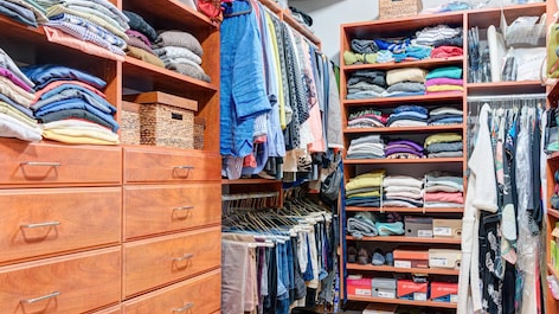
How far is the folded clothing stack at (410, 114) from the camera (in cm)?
339.1
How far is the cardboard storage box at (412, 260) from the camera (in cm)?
332.6
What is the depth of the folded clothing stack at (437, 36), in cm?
335.5
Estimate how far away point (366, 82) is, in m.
3.53
